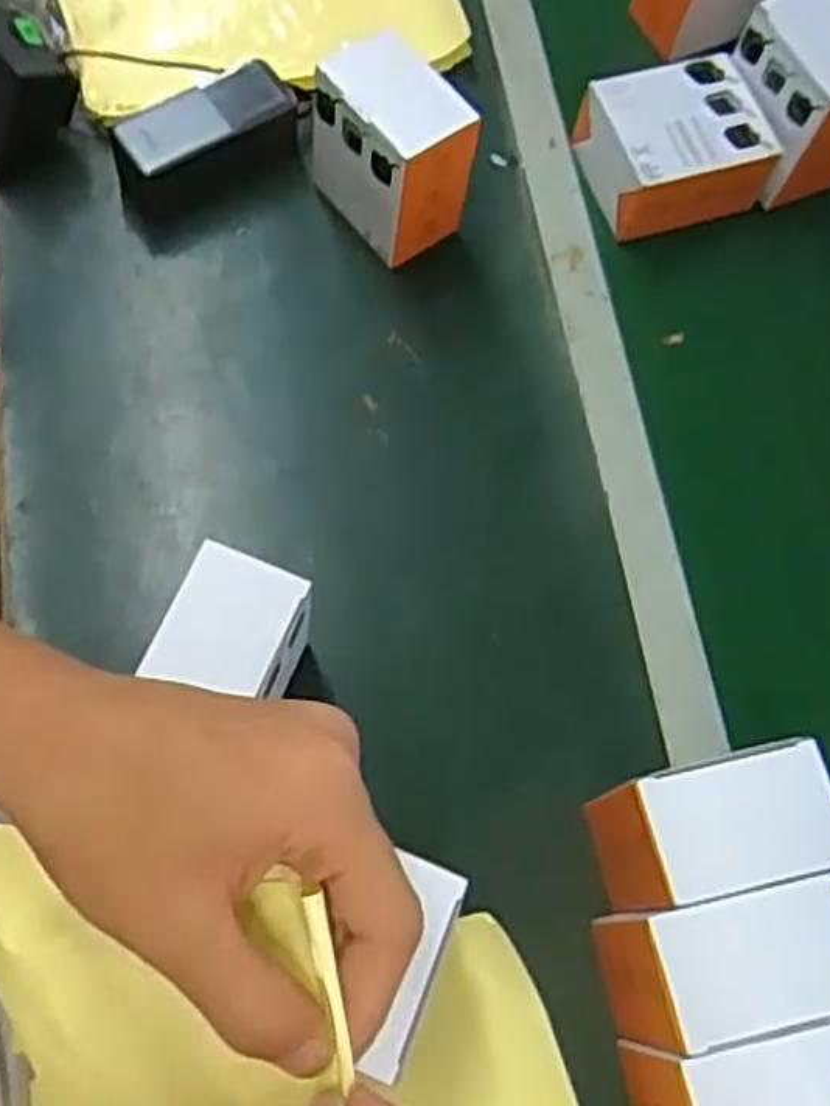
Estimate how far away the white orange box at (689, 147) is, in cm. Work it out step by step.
Opposite edges: (580, 168), (767, 121)
Physical span ≈ 14.3 cm
Span in the image = √((767 - 580)² + (168 - 121)²) = 193 px
Focal length ≈ 1040 px
Depth = focal length · physical span / span in the image = 1040 · 14.3 / 193 = 77.1 cm
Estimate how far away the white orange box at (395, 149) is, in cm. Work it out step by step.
Opposite edges: (392, 33), (392, 268)
Physical span ≈ 16.2 cm
Span in the image = 268 - 33 = 235 px
Depth = focal length · physical span / span in the image = 1040 · 16.2 / 235 = 71.7 cm
